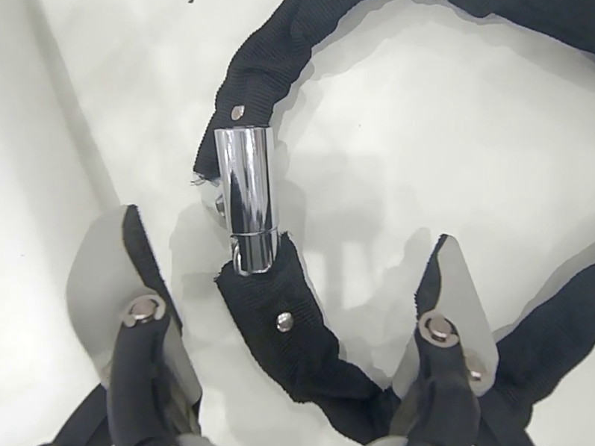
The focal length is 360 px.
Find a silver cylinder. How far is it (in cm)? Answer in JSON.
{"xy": [244, 149], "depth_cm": 11.2}
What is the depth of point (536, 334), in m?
0.14
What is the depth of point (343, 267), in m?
0.15
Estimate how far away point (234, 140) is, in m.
0.11
